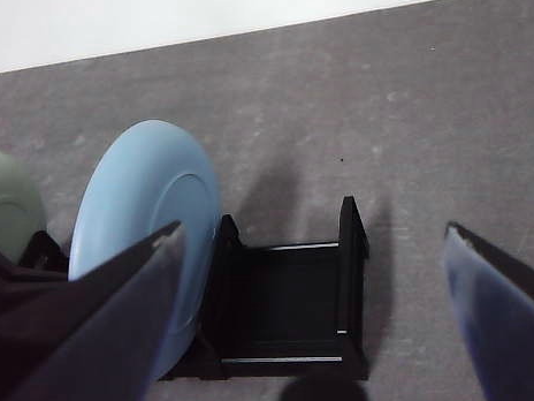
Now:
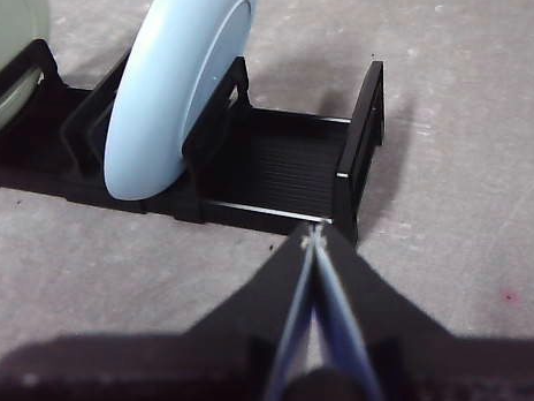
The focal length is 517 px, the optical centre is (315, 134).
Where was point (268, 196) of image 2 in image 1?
[280, 337]
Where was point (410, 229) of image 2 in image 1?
[411, 344]
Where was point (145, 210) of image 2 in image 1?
[172, 376]
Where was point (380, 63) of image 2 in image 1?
[351, 198]
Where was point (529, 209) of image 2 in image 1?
hidden
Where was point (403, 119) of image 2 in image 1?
[383, 225]
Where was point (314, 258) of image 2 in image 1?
on the gripper
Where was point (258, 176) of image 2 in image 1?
[266, 317]
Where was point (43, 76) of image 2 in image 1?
[46, 259]
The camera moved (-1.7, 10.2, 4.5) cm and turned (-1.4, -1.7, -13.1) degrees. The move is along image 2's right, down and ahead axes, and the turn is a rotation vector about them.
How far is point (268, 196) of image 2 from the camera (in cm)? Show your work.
In image 1: (280, 337)
Lens distortion: small
Without the rotation = (280, 337) rotated by (1.4, 1.7, 13.1) degrees = (252, 311)
Shift in y = 311 − 196 = 115 px
Pixels from centre = 311 − 134 = 177 px
Depth = (focal length × move down − pixels from centre × move ahead) / shift = (517 × 10.2 − 177 × 4.5) / 115 = (5273.4 − 796.5) / 115 = 4476.9 / 115 = 38.9 cm
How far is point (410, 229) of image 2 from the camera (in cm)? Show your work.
In image 1: (411, 344)
Lens distortion: small
Without the rotation = (411, 344) rotated by (1.4, 1.7, 13.1) degrees = (377, 348)
Shift in y = 348 − 229 = 119 px
Pixels from centre = 348 − 134 = 214 px
Depth = (focal length × move down − pixels from centre × move ahead) / shift = (517 × 10.2 − 214 × 4.5) / 119 = (5273.4 − 963) / 119 = 4310.4 / 119 = 36.2 cm
